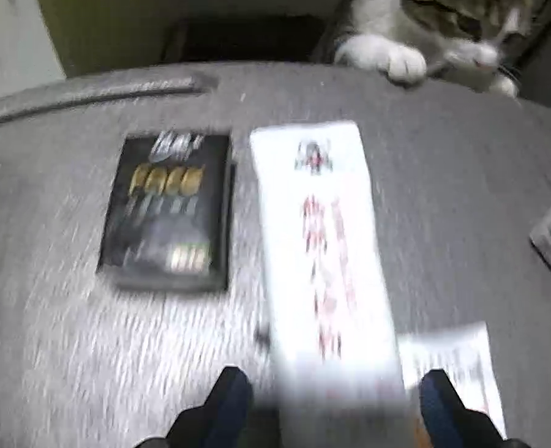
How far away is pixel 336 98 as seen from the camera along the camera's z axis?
0.188m

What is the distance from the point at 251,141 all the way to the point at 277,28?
1.918 feet

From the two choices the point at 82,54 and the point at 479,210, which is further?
the point at 82,54

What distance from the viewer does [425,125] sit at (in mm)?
186

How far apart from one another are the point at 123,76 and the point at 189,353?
0.147m

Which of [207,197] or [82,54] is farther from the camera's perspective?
[82,54]

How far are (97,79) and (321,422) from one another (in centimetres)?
20.0

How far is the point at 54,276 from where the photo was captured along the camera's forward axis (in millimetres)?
140

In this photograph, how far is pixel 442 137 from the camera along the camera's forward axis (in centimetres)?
18.4

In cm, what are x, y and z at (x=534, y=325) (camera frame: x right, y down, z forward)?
(12.3, 4.6, 14.3)

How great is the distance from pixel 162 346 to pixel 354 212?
3.61 inches

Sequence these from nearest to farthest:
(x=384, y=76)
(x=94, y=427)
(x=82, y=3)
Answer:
(x=94, y=427)
(x=384, y=76)
(x=82, y=3)

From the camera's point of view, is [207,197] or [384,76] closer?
[207,197]

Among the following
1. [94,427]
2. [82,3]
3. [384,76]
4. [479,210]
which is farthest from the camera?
[82,3]

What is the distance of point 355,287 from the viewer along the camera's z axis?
0.442ft

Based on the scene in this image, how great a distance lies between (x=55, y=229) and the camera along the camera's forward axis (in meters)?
0.149

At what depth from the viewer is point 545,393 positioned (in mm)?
128

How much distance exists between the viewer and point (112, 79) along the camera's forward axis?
0.181 m

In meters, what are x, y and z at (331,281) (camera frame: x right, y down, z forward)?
(0.020, 0.021, 0.135)

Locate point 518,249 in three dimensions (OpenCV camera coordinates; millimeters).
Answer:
(121, 10, 159)

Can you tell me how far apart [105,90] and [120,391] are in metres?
0.147

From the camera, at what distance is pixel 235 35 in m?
0.641

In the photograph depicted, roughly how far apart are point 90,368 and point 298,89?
0.534 feet
